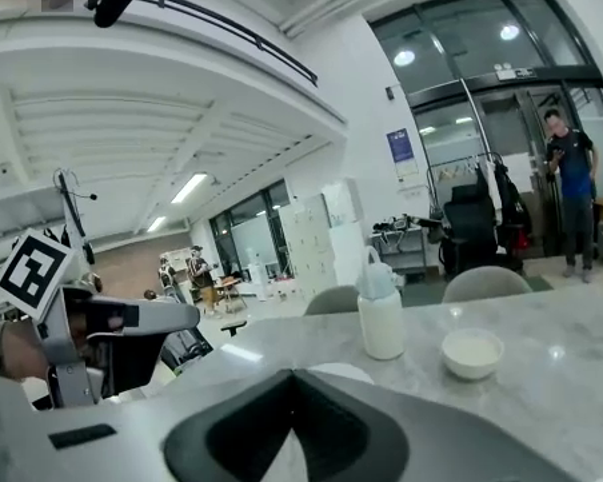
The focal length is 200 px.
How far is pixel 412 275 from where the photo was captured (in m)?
2.629

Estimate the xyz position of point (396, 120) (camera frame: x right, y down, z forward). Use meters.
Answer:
(1.373, -1.777, 2.636)

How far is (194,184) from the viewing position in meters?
2.952

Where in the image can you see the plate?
[334,371]

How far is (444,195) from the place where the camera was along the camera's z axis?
2.436 meters

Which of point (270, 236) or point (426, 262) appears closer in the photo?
point (426, 262)

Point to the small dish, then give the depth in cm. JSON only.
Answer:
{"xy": [471, 353], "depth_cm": 22.5}

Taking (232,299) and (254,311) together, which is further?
(232,299)

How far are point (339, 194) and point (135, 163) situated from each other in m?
2.945

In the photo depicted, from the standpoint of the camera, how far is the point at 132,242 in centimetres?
412.9

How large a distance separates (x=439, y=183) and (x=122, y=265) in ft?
21.105

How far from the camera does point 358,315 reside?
56.4cm

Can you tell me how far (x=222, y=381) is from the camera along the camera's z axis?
0.374 m

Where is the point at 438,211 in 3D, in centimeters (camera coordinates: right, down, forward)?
(185.6, -44.5, 248.2)

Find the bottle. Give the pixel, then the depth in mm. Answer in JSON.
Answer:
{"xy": [380, 317], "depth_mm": 336}

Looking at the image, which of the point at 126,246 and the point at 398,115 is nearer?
the point at 398,115

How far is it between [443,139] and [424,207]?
3.514 feet

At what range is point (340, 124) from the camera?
3004 mm

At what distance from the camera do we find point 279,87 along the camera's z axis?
6.150ft

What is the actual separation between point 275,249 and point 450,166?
3.567 meters
